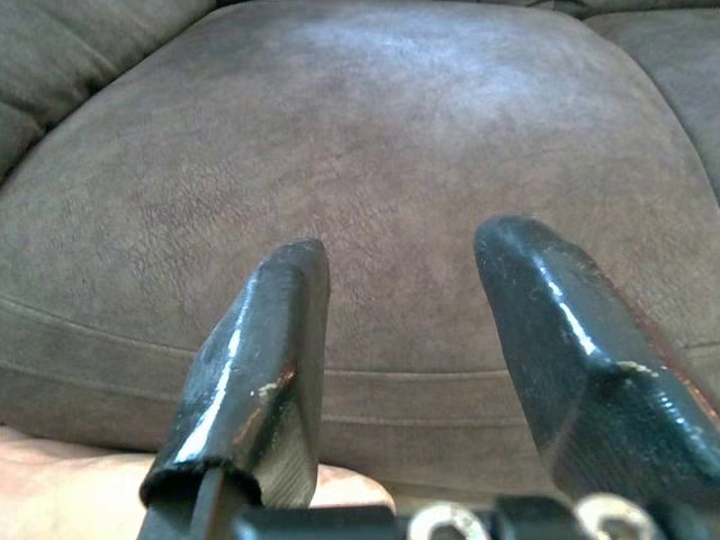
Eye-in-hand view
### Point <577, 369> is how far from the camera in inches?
about 2.3 inches

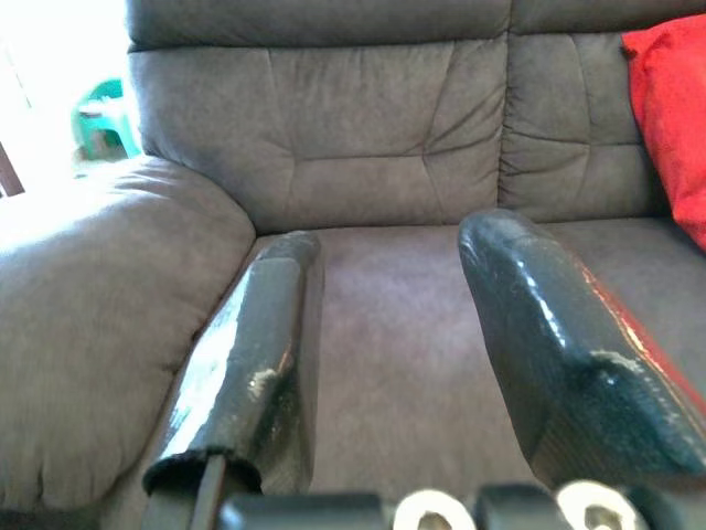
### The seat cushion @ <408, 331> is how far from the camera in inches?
about 20.1 inches

